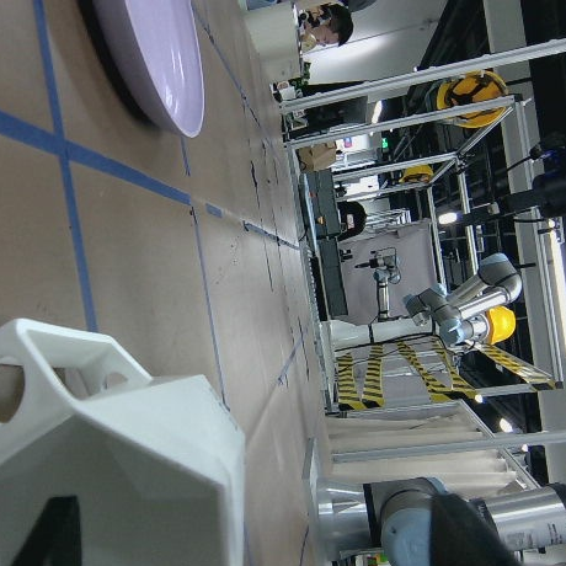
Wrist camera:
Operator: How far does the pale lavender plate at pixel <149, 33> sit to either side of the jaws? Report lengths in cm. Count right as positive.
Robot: -6.0
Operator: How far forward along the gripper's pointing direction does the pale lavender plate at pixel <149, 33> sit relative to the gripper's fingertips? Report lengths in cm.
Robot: 28.8
